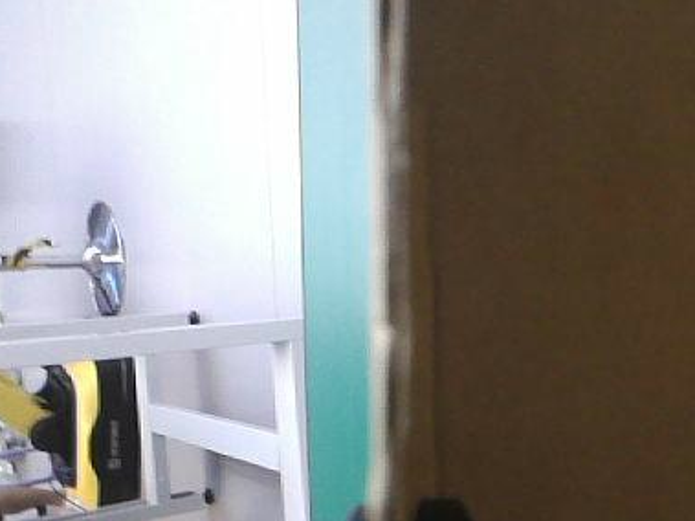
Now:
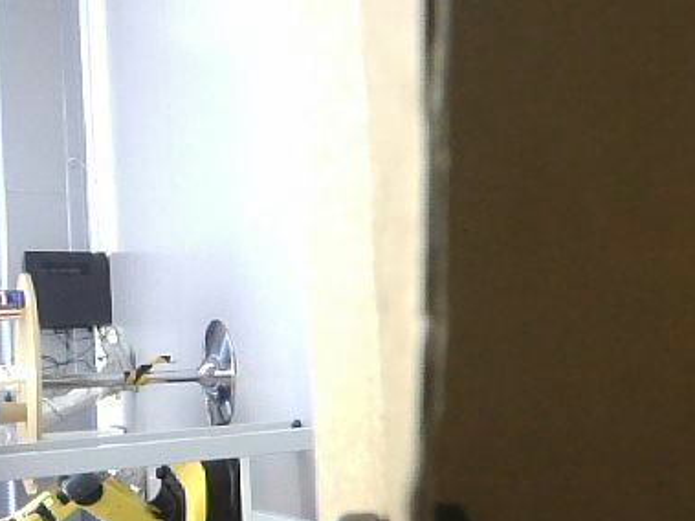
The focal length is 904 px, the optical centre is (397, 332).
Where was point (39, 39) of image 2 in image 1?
out of view
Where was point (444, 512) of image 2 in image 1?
on the gripper
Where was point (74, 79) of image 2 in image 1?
out of view
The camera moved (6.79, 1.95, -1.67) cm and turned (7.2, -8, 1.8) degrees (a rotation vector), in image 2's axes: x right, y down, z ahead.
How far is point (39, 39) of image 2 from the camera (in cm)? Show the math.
Same point in image 1: out of view, so can't triangulate
Estimated depth ≈ 352.3 cm
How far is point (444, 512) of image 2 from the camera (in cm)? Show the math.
Same point in image 1: it moves with the camera, so can't triangulate
Estimated depth ≈ 11.2 cm
